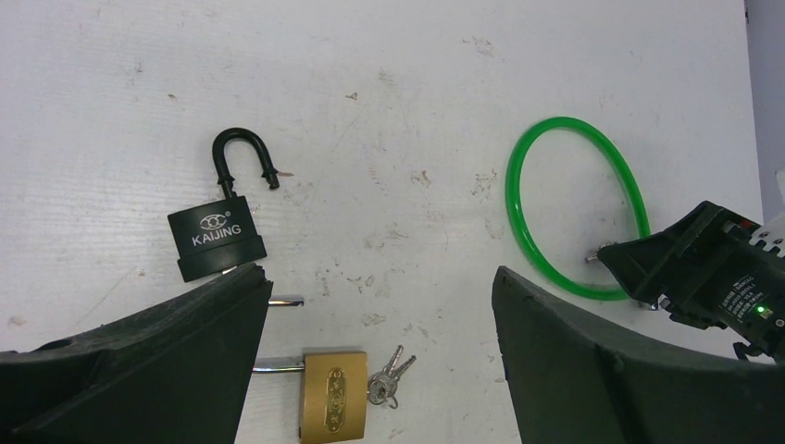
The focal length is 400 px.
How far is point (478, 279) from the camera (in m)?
0.386
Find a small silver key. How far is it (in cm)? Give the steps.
Location: (382, 383)
Opposite edges: (379, 404), (401, 346)
Apparent size = √((401 − 379)² + (404 − 346)²) = 62 px
Actual size ≈ 5.1 cm
Distance from the camera = focal length × actual size ÷ apparent size = 400 × 5.1 ÷ 62 = 32.9 cm
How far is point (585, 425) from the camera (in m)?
0.075
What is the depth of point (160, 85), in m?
0.289
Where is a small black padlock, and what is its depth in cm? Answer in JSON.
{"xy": [219, 242], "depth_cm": 27.3}
